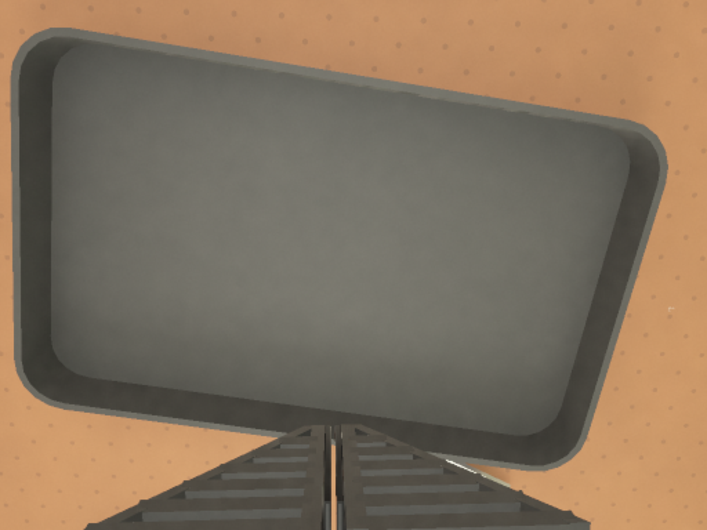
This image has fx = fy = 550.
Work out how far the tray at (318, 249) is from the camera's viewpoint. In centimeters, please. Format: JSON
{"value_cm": 25.3}
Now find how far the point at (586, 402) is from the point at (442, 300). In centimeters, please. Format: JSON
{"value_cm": 7.9}
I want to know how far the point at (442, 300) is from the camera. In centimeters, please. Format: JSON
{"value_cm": 26.0}
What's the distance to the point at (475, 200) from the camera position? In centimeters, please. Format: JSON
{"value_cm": 24.8}
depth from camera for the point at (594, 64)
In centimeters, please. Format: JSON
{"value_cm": 23.5}
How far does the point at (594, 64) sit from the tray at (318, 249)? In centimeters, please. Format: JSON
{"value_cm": 14.3}
